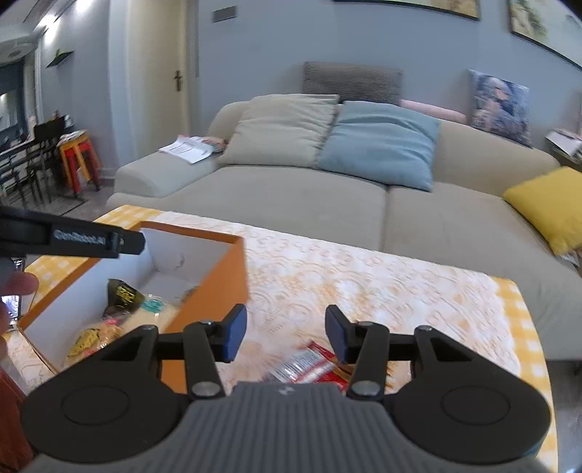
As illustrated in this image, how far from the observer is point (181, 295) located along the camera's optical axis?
435 mm

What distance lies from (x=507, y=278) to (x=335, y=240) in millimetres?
439

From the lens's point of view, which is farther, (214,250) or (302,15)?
(302,15)

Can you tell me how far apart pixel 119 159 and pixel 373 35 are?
221.2cm

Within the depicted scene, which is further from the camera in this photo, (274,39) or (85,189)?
(85,189)

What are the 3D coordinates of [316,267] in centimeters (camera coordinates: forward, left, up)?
(51.5, -5.6, -4.1)

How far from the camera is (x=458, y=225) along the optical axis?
653 mm

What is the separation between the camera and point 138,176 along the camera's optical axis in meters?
0.893

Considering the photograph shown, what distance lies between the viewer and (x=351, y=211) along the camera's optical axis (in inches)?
28.99

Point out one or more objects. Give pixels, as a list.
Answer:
- red-and-clear snack packet (309, 366)
- yellow lace tablecloth (364, 277)

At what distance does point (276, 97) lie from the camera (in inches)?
44.34

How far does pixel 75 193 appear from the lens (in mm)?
2044

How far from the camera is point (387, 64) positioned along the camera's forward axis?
1073 millimetres

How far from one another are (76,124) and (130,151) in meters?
0.893

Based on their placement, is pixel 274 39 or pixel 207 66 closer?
pixel 274 39

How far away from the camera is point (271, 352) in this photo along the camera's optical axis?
0.351 meters

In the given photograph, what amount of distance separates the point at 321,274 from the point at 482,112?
3.855ft

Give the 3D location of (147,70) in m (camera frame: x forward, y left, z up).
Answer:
(1.988, 1.345, 1.693)
